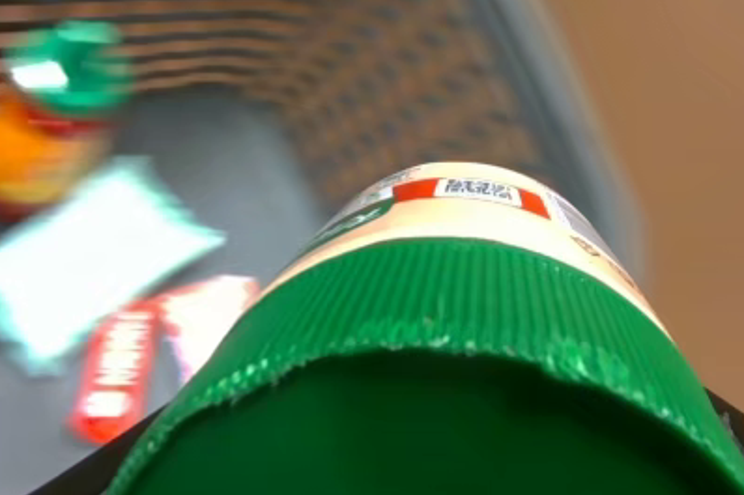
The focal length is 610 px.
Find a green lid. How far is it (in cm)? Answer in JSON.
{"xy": [66, 70], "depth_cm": 26.5}
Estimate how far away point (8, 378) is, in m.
0.341
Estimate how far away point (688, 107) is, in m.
0.575
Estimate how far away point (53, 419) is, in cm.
34.7
